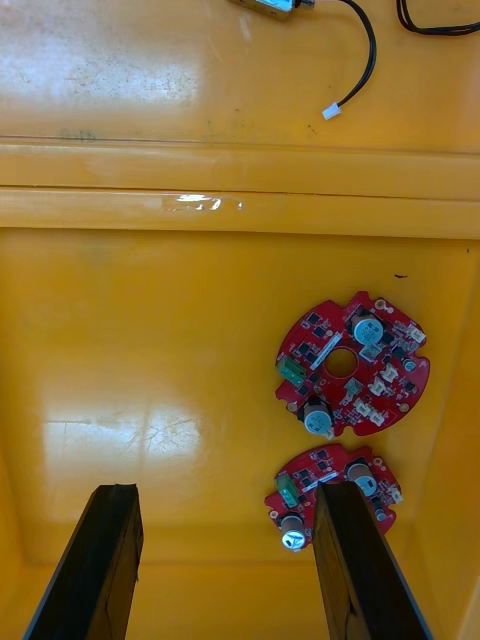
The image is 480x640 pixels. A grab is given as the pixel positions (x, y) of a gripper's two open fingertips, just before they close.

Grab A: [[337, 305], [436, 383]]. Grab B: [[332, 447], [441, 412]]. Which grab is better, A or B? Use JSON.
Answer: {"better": "A", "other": "slips"}

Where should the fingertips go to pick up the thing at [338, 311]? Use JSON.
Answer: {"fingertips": [[302, 321], [437, 302]]}

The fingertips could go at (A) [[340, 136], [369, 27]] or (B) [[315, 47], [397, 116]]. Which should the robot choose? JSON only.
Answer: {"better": "B", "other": "slips"}

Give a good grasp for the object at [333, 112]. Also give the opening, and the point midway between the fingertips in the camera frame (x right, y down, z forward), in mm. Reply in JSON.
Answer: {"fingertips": [[320, 46], [386, 120]], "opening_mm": 49, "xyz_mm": [62, -112, 194]}

